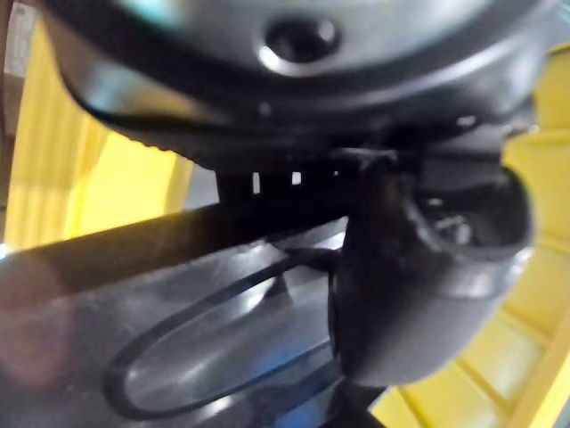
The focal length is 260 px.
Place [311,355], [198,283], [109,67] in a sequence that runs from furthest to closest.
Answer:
[311,355] → [198,283] → [109,67]

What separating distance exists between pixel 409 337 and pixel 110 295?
2.75 inches

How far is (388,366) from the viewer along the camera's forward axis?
0.068 m

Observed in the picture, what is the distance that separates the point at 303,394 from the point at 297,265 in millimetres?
60

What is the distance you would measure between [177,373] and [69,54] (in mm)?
80

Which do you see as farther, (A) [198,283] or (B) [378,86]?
(A) [198,283]

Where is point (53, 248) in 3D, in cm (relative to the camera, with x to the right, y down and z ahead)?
(-6.2, 0.5, 6.7)

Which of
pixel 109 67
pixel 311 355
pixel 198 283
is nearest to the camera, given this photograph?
pixel 109 67

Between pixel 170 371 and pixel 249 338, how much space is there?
0.024m

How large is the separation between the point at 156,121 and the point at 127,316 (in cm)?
4.7

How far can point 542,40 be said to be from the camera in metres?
0.040

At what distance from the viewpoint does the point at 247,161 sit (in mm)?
64

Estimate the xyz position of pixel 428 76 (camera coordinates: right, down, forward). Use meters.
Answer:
(0.021, -0.024, 0.042)

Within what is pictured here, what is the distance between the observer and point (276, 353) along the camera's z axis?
93mm

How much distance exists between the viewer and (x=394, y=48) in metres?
0.041

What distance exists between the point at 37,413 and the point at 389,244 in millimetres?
97

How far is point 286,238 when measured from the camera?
76 mm

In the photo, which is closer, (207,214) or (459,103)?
(459,103)

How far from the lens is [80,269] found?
0.210ft

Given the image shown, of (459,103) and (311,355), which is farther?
(311,355)

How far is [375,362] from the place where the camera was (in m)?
0.069

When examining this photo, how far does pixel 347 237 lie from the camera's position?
0.070m

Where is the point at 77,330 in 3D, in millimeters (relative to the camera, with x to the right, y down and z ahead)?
(-52, 24, 62)
